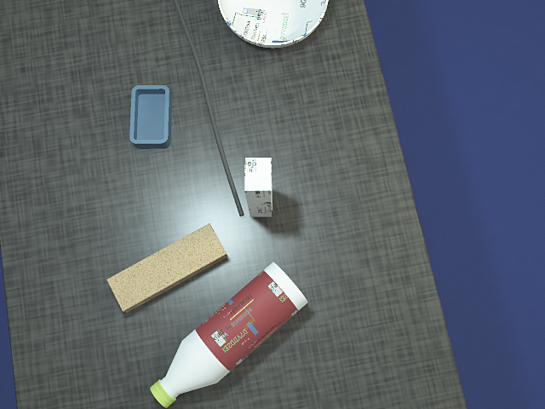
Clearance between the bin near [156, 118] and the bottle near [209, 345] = 0.206 m
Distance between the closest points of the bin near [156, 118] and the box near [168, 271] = 0.120 m
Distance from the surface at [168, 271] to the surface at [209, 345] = 0.110 m
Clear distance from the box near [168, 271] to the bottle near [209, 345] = 0.045 m
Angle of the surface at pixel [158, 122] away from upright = 90°
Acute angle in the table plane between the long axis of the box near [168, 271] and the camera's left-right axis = 29°
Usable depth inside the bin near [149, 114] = 0.018 m
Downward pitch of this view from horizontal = 78°
